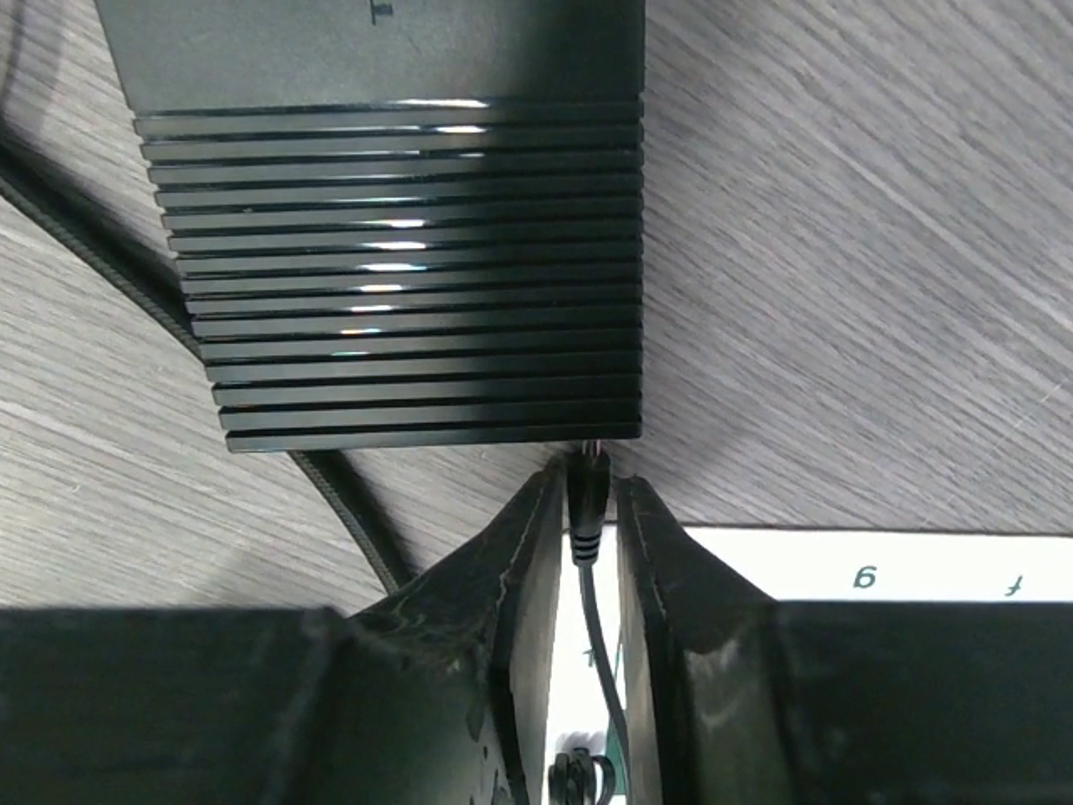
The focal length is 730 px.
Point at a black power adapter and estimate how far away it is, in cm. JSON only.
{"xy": [393, 146], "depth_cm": 9.3}
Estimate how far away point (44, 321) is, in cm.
13.0
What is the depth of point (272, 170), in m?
0.094
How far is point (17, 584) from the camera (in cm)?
15.9
